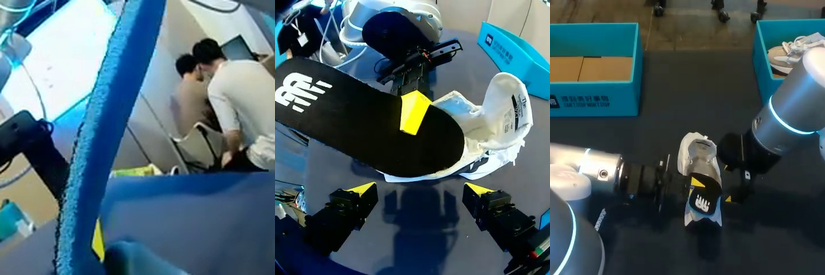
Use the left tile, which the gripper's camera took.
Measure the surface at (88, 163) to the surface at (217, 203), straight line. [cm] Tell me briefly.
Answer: Somewhere around 33.0 cm.
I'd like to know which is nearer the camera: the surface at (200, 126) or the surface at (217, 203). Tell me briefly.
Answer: The surface at (217, 203) is closer.
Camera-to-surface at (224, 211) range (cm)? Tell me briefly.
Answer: It's 33.4 cm away.
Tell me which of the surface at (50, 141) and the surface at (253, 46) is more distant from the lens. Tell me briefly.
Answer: My answer is the surface at (253, 46).
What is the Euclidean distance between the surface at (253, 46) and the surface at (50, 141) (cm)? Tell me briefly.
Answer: They're about 305.6 cm apart.
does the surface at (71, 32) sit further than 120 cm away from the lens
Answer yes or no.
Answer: Yes
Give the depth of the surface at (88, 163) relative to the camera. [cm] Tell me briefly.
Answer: The depth is 7.5 cm.
